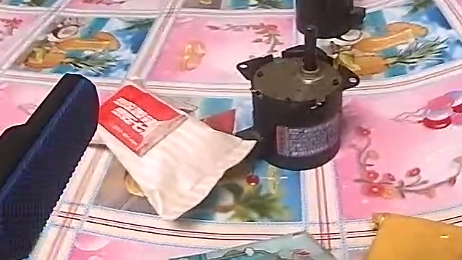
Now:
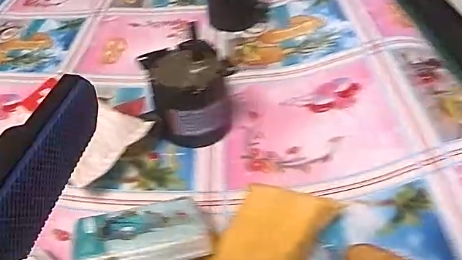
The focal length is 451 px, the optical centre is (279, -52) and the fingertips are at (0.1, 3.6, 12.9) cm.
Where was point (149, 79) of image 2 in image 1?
[245, 90]
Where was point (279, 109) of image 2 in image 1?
[391, 125]
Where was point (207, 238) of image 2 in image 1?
out of view
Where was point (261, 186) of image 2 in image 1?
[391, 217]
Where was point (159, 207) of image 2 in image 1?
[272, 244]
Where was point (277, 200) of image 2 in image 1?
[417, 234]
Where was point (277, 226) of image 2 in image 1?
out of view
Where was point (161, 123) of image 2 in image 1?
[264, 141]
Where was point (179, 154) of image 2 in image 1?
[282, 178]
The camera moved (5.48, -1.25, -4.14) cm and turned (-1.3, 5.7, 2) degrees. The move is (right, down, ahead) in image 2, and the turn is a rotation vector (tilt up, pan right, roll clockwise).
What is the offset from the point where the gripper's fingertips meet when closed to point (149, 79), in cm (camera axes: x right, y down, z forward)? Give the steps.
Same point in image 1: (245, 90)
Lens distortion: too large to triangulate
Depth by eye ≈ 30.8 cm
Right of the camera ≈ -9.4 cm
Down from the camera ≈ 9.6 cm
From the fingertips = (right, down, depth) - fingertips = (-9.4, 9.6, 30.8) - (0.1, 3.6, 12.9) = (-9.5, 6.0, 17.9) cm
Between the fingers? no
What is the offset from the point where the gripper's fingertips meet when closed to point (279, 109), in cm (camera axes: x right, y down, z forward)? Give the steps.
Same point in image 1: (391, 125)
Lens distortion: too large to triangulate
Depth by eye ≈ 35.6 cm
Right of the camera ≈ 0.0 cm
Down from the camera ≈ 13.3 cm
From the fingertips = (right, down, depth) - fingertips = (0.0, 13.3, 35.6) - (0.1, 3.6, 12.9) = (-0.1, 9.7, 22.7) cm
Between the fingers? no
